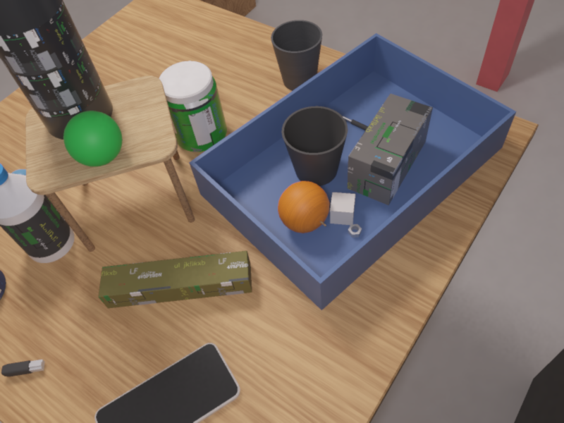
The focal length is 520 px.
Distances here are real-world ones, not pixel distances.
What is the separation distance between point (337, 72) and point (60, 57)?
425mm

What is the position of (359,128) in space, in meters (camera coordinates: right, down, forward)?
(0.123, -0.132, 0.829)

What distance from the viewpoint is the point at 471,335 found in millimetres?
1499

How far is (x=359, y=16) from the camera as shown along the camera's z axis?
7.812 ft

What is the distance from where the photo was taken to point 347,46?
2270 millimetres

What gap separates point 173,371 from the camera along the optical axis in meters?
0.625

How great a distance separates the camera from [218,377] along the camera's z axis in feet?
2.020

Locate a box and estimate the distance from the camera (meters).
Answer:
(175, 279), 0.664 meters

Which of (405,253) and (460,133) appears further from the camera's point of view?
(460,133)

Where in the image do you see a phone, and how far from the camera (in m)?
(177, 392), 0.610 m

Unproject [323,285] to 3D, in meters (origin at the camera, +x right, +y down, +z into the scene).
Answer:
(0.049, 0.086, 0.611)

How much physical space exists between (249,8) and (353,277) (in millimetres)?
2077

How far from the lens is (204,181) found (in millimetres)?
721

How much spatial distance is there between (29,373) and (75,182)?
0.805ft

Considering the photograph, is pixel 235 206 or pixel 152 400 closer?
pixel 152 400

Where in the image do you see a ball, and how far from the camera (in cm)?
[92, 138], 57.5 cm

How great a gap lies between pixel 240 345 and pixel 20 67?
0.402 metres

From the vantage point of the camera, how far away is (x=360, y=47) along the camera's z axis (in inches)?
32.73

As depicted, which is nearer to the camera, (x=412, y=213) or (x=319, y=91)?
(x=412, y=213)

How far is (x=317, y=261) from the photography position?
2.292 feet

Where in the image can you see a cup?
(297, 41)
